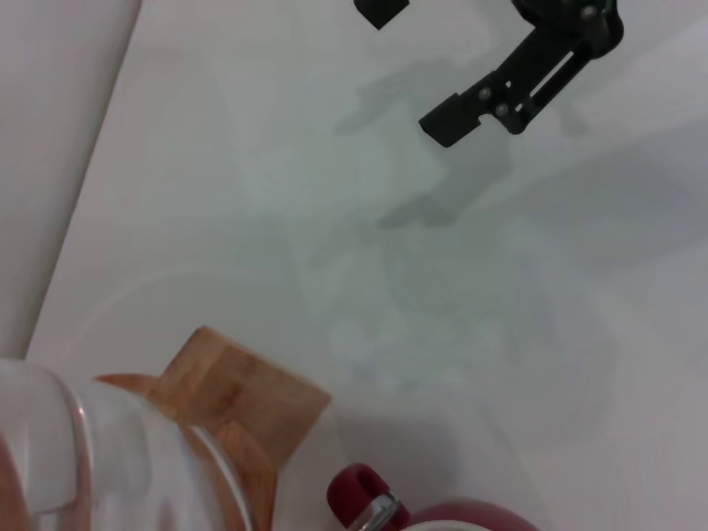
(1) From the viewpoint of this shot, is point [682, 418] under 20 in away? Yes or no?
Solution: yes
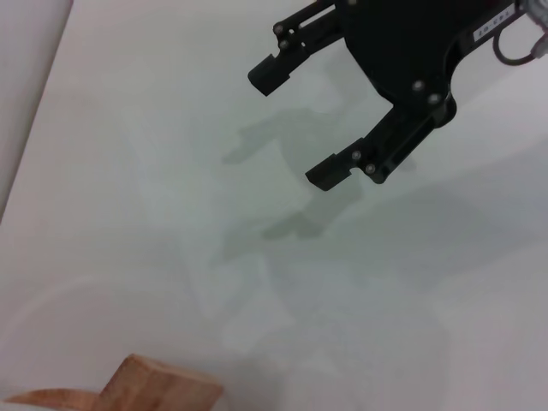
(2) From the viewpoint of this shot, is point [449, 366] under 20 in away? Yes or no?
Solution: yes
